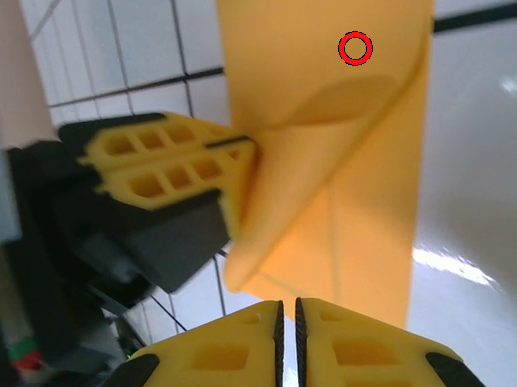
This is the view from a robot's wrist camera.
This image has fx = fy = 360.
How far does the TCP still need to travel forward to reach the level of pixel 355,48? approx. 4.5cm
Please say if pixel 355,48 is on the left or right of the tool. right
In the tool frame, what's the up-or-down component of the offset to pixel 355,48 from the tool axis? up: 6.2cm
